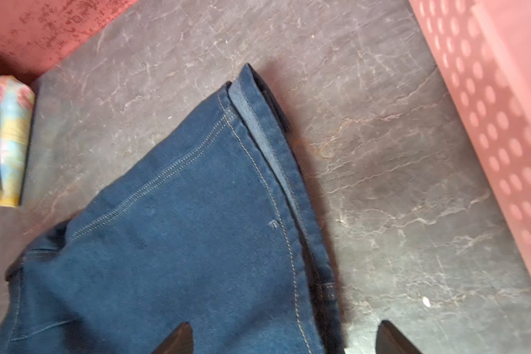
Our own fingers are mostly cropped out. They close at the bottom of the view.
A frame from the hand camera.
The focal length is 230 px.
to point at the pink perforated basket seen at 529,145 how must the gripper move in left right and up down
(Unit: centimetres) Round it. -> right: 11, up: 6
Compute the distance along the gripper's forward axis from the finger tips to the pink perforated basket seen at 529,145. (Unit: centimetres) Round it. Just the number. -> 4
